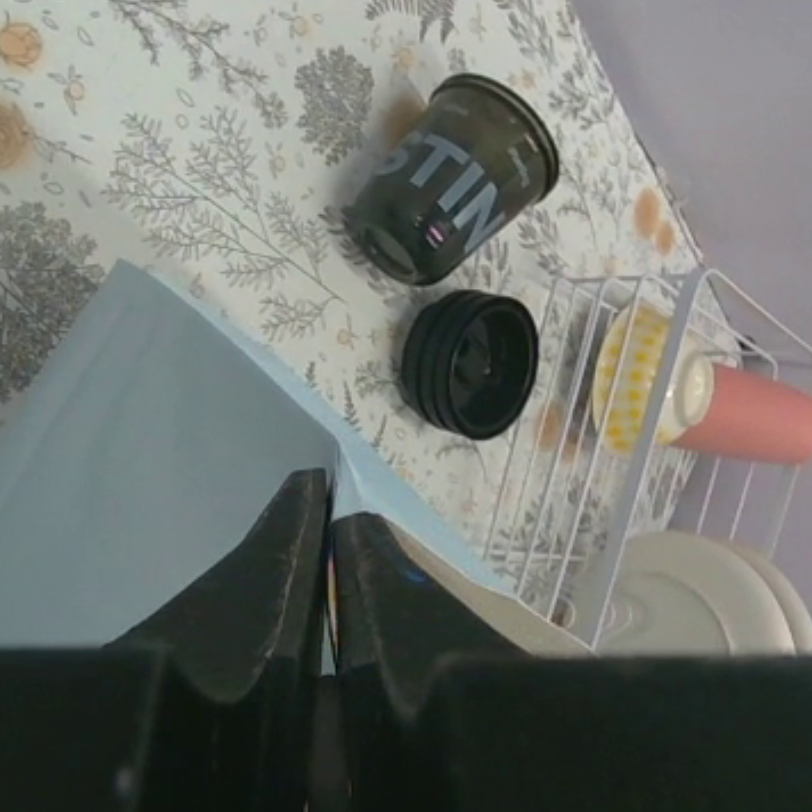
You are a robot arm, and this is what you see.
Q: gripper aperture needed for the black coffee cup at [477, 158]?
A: 7.2 centimetres
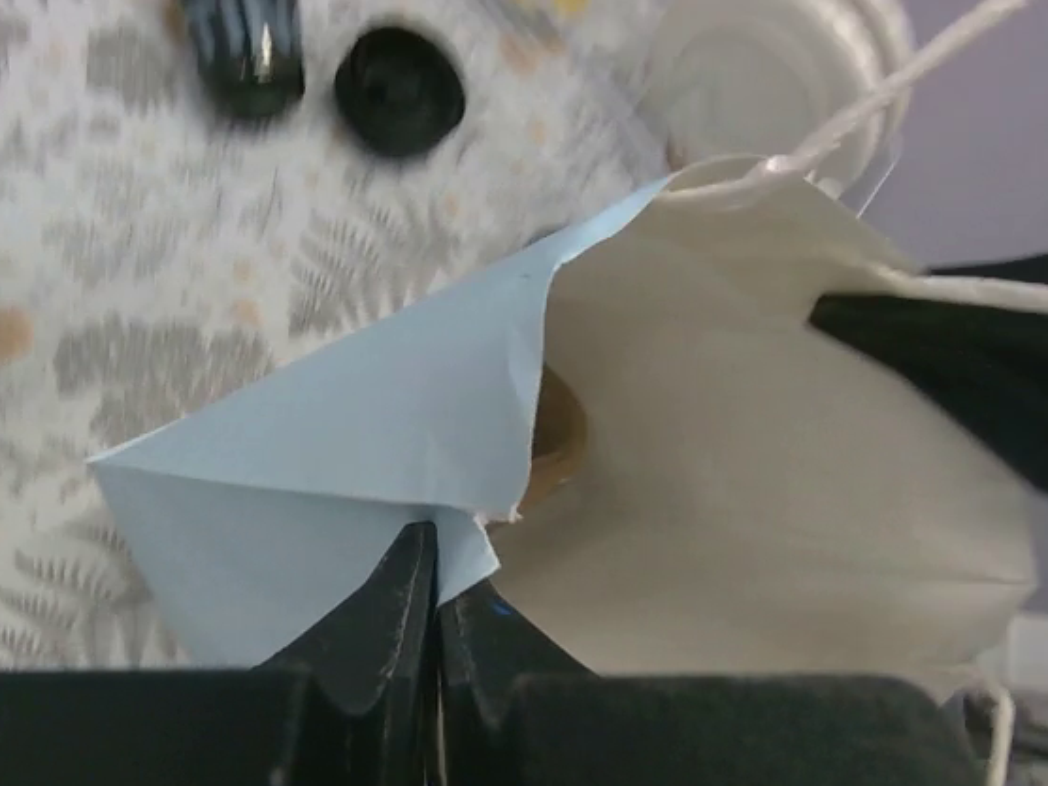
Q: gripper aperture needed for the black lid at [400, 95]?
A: 8.3 centimetres
